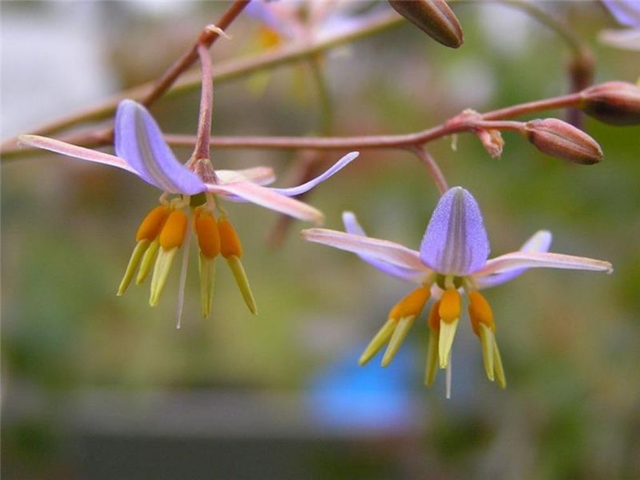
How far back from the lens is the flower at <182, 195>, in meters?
0.080m
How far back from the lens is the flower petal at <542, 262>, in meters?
0.078m
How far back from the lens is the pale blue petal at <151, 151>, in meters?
0.071m
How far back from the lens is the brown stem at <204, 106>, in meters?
0.076m
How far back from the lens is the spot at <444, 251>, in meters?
0.080m
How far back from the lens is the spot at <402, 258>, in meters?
0.082m
